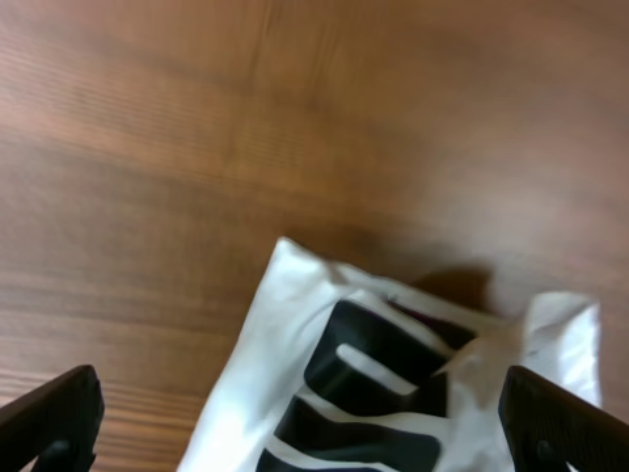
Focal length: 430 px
Distance from the fingertips to the cloth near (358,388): 5.0 inches.
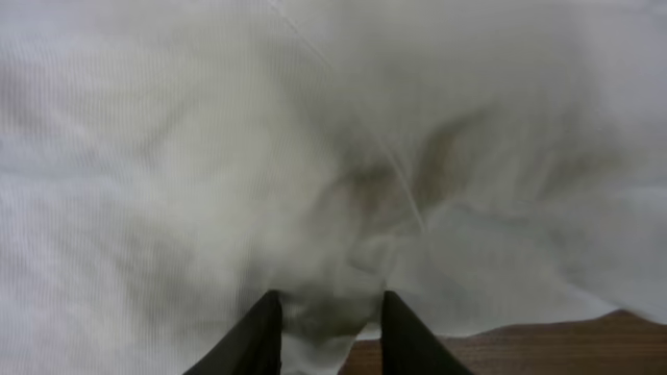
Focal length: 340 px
Distance from the fingertips to the cloth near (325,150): 1.7 inches.
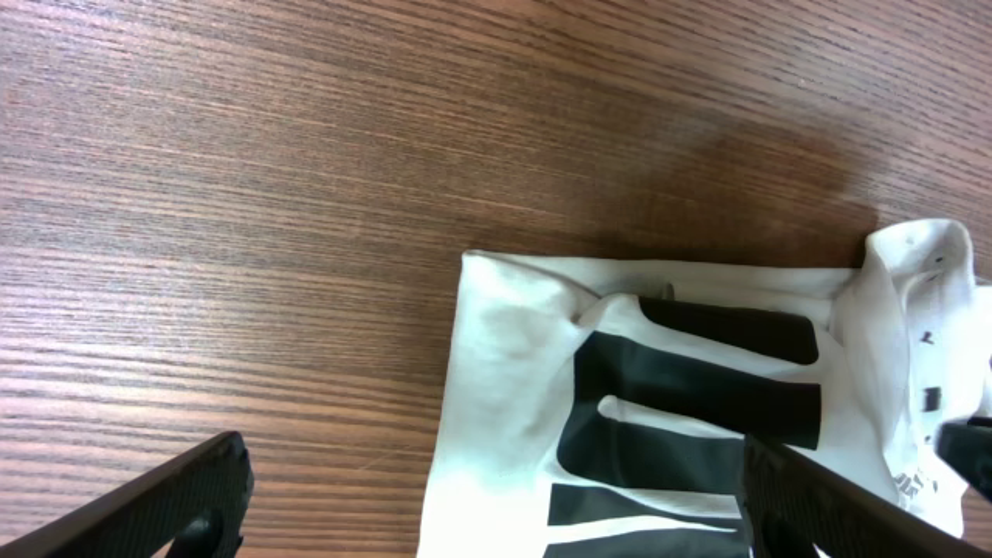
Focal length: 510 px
Distance from the fingertips to the white fabric near (896,312): 6.8 inches.
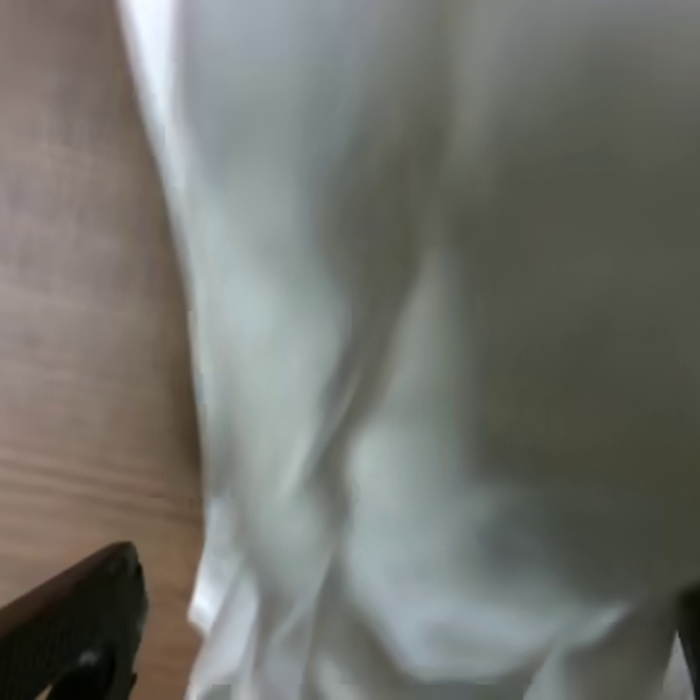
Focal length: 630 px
Distance from the fingertips to the white fabric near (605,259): 2.2 inches.
